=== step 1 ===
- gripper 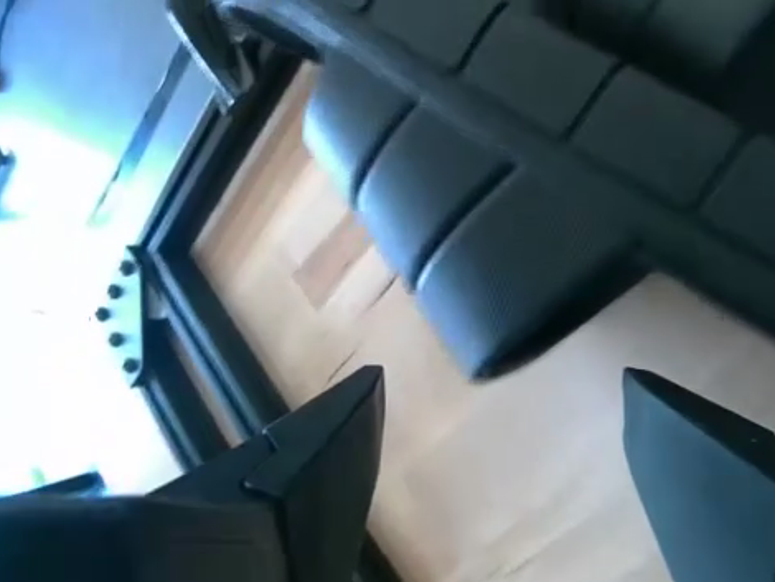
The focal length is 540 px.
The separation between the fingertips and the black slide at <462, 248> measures 32 mm.
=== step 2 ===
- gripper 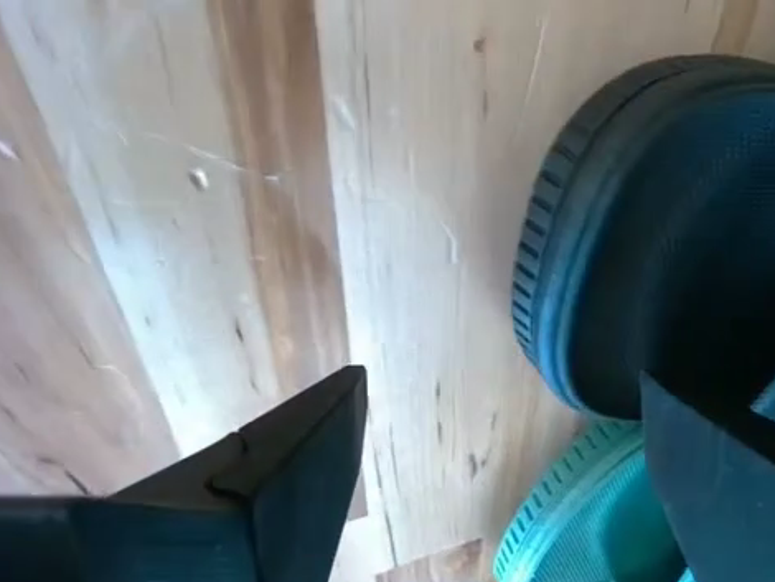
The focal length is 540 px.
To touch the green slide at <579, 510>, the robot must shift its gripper 27 mm to the right, 67 mm down and 42 mm forward.
